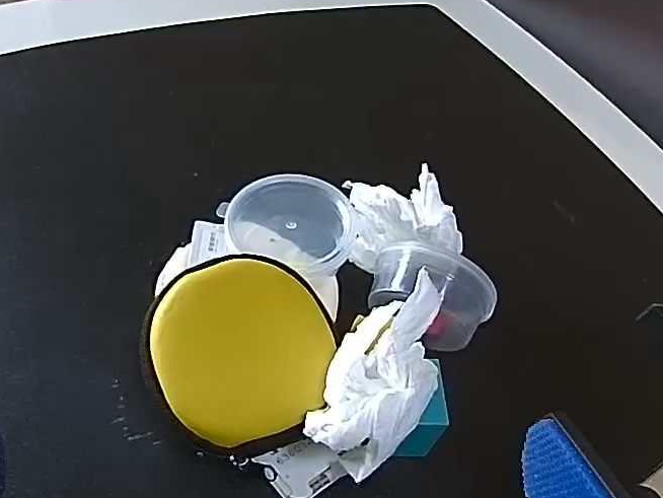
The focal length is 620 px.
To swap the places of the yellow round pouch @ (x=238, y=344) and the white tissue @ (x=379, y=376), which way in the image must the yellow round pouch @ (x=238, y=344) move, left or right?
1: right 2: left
1
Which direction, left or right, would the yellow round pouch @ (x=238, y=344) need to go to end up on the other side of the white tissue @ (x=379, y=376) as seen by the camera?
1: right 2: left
1
